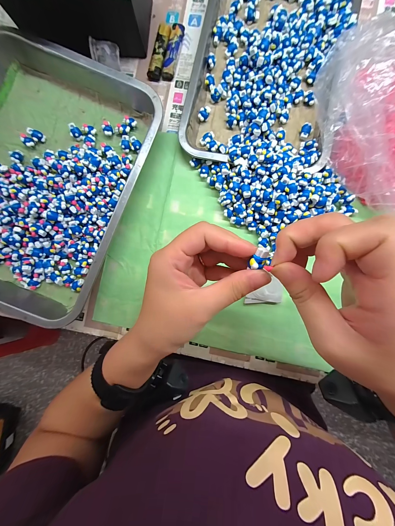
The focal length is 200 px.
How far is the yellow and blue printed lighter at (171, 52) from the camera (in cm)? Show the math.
Edge pixels: (179, 23), (165, 81)
Real size ~ 9.3 cm
Size in the image = sqrt((179 - 165)**2 + (81 - 23)**2) = 60 px
Distance = focal length * real size / size in the image = 200 * 9.3 / 60 = 31.0 cm
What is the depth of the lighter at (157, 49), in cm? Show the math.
Edge pixels: (165, 23), (152, 81)
Real size ~ 9.3 cm
Size in the image = sqrt((165 - 152)**2 + (81 - 23)**2) = 59 px
Distance = focal length * real size / size in the image = 200 * 9.3 / 59 = 31.5 cm
